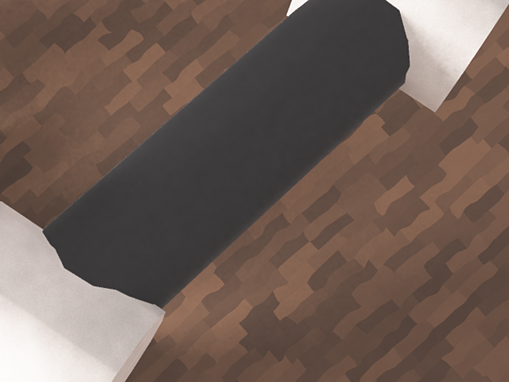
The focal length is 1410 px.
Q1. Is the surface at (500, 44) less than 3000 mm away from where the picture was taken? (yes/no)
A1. Yes

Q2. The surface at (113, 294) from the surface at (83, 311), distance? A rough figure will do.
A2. 26 mm

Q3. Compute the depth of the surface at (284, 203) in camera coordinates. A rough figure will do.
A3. 1169 mm

